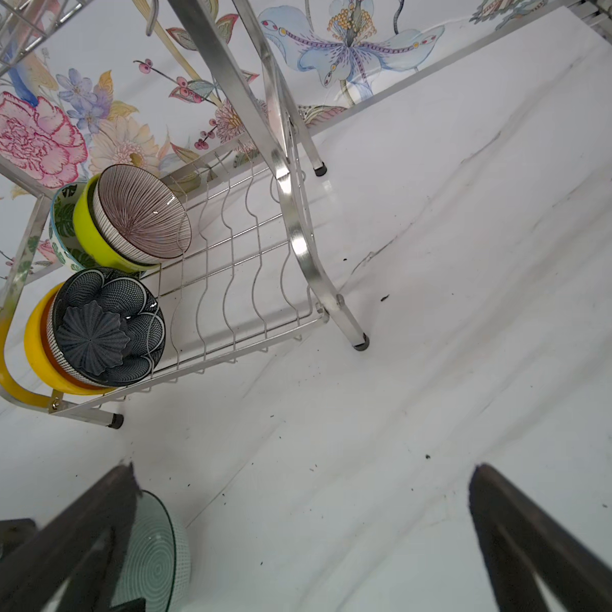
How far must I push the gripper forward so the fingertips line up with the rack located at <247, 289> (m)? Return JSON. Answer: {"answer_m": 0.309}
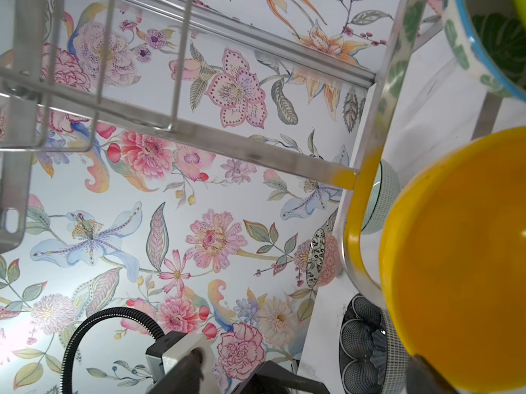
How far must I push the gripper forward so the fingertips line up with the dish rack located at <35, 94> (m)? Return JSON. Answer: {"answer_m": 0.075}
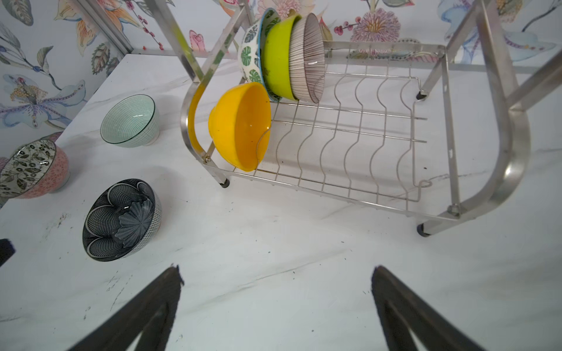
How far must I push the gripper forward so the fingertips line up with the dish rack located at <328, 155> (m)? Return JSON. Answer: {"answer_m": 0.249}
